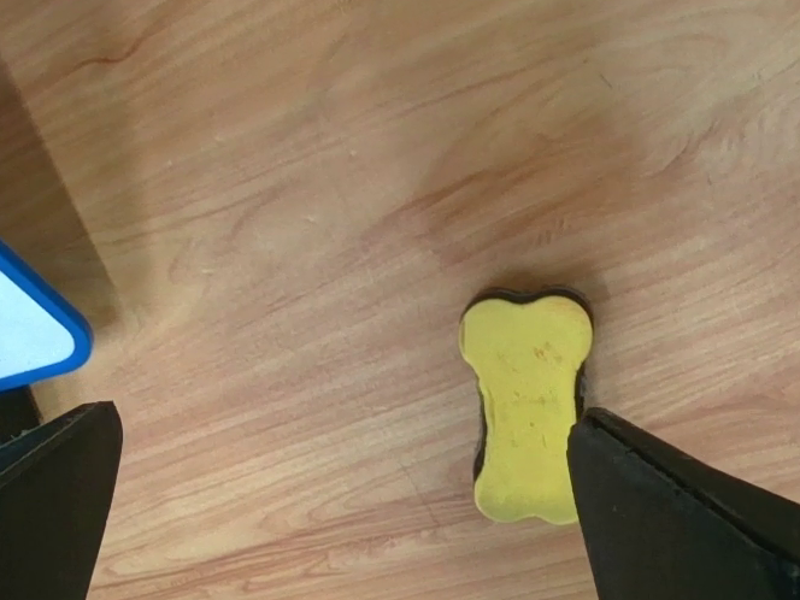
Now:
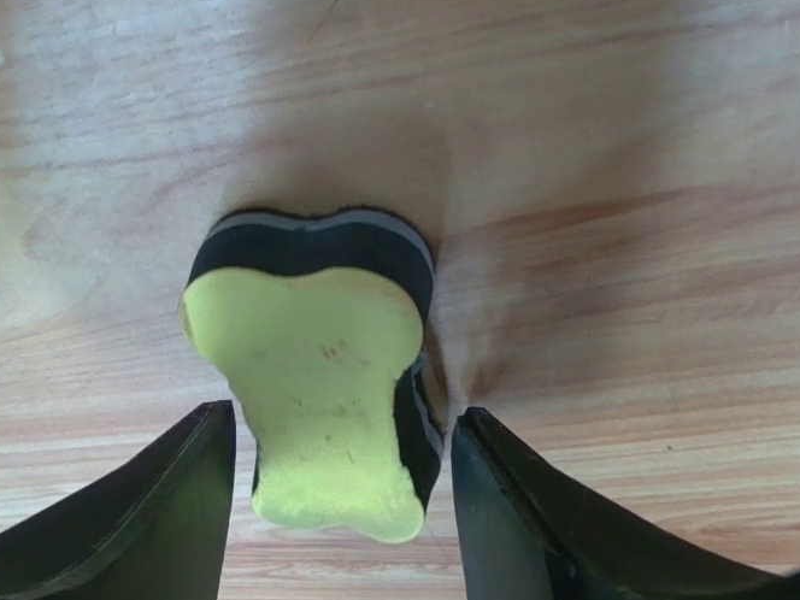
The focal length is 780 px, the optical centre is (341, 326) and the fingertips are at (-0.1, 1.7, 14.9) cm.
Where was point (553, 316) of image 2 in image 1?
[441, 267]
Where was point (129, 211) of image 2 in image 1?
[222, 240]
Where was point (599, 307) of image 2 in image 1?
[461, 256]
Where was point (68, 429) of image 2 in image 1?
[178, 426]
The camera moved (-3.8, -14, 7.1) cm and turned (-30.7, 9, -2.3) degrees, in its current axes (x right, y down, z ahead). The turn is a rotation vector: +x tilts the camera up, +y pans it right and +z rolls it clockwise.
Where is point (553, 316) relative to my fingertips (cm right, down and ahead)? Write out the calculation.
Same point in image 1: (441, 267)
Lens distortion: small
Corrected for the turn = (441, 267) rotated by (30.7, -9, 2.3) degrees = (335, -216)
Parallax in y = -216 - 316 = -532 px
Pixels from centre = -216 - 326 = -542 px
Depth = (focal length × move down - pixels from centre × move ahead) / parallax = (780 × (-14) - (-542) × 7.1) / (-532) = (-10920 - (-3848.2)) / (-532) = -7071.8 / (-532) = 13.3 cm
Right of the camera = (x - centre x) × depth / focal length = (553 - 341) × 13.3 / 780 = 3.6 cm
Down from the camera = (y - centre y) × depth / focal length = (316 - 326) × 13.3 / 780 = -0.2 cm
Offset = (right, down, depth) - fingertips = (3.6, -0.2, 13.3) - (-0.1, 1.7, 14.9) = (3.7, -1.9, -1.6) cm
Would closing now pinch that exact spot? no
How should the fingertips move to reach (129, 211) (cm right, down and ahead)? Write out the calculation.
Same point in image 1: (222, 240)
Lens distortion: small
Corrected for the turn = (222, 240) rotated by (30.7, -9, 2.3) degrees = (56, -289)
Parallax in y = -289 - 211 = -500 px
Pixels from centre = -289 - 326 = -615 px
Depth = (focal length × move down - pixels from centre × move ahead) / parallax = (780 × (-14) - (-615) × 7.1) / (-500) = (-10920 - (-4366.5)) / (-500) = -6553.5 / (-500) = 13.1 cm
Right of the camera = (x - centre x) × depth / focal length = (129 - 341) × 13.1 / 780 = -3.6 cm
Down from the camera = (y - centre y) × depth / focal length = (211 - 326) × 13.1 / 780 = -1.9 cm
Offset = (right, down, depth) - fingertips = (-3.6, -1.9, 13.1) - (-0.1, 1.7, 14.9) = (-3.5, -3.6, -1.8) cm
Would closing now pinch that exact spot? no
